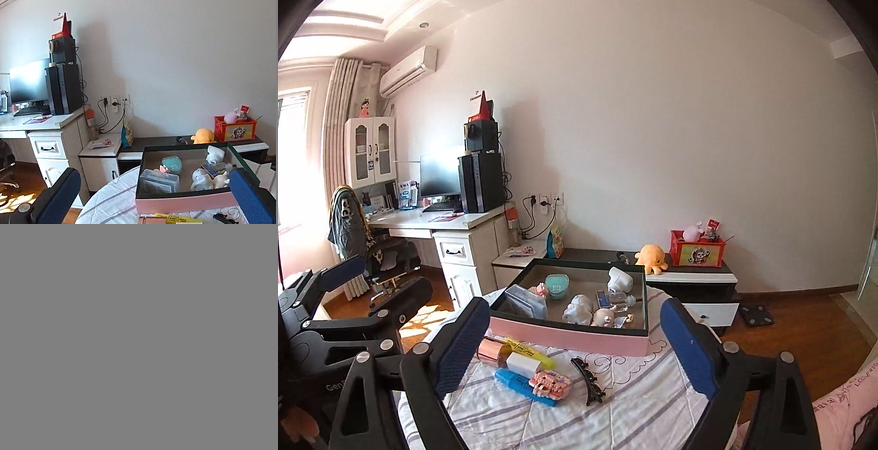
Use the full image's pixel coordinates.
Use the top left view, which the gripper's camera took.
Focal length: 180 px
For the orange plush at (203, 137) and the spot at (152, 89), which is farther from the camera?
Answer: My answer is the spot at (152, 89).
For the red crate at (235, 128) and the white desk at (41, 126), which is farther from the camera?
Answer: My answer is the red crate.
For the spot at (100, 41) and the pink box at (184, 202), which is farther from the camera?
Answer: My answer is the spot at (100, 41).
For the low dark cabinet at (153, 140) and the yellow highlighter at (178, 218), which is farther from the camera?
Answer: My answer is the low dark cabinet.
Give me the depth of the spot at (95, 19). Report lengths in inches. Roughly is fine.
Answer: Depth: 55 in.
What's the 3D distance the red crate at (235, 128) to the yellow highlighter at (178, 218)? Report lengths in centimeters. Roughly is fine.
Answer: They're about 119 cm apart.
